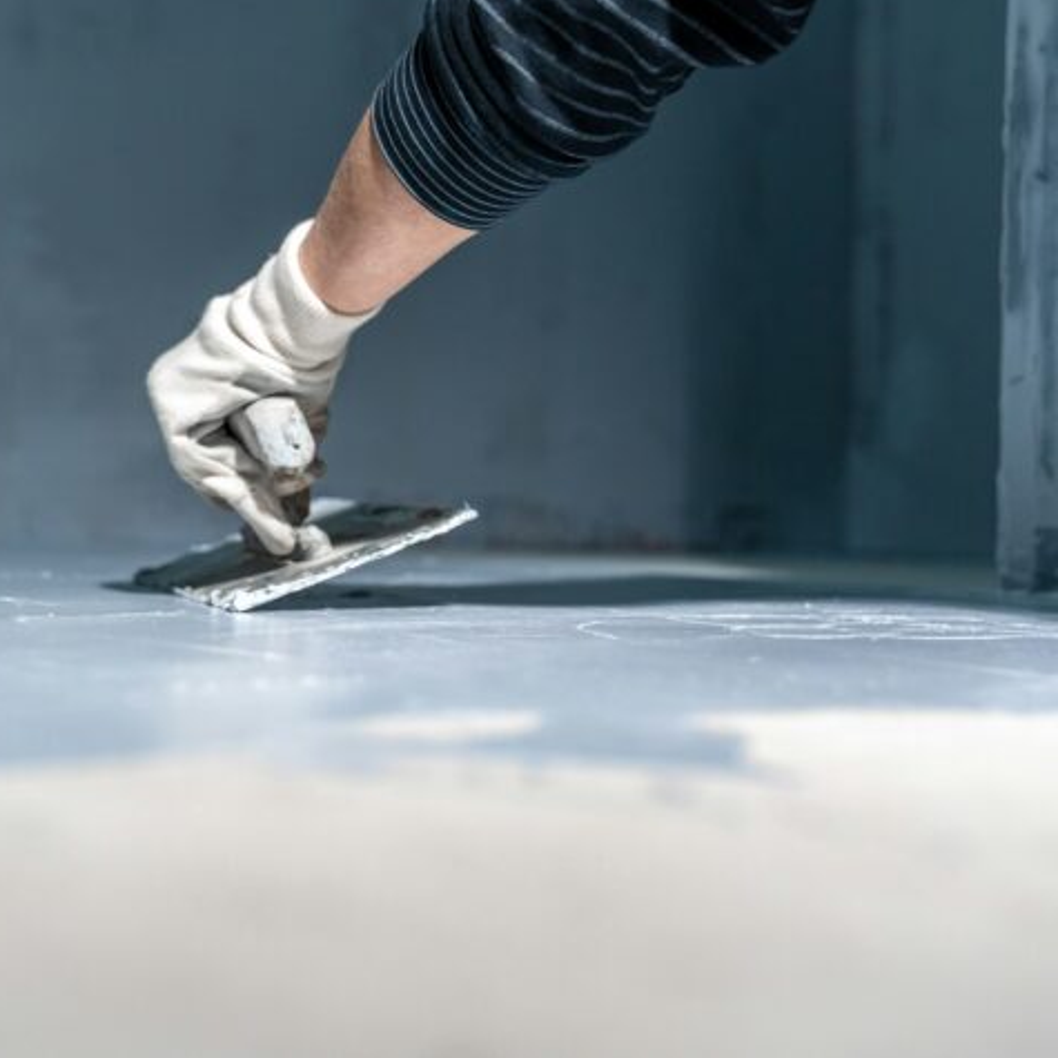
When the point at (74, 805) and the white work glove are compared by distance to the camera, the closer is the point at (74, 805).
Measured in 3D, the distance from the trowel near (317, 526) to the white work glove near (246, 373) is 12.4 centimeters.
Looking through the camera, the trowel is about 131.9 centimeters away.
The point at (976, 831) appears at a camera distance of 75.9 centimeters.
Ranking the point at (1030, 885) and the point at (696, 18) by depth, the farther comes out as the point at (696, 18).
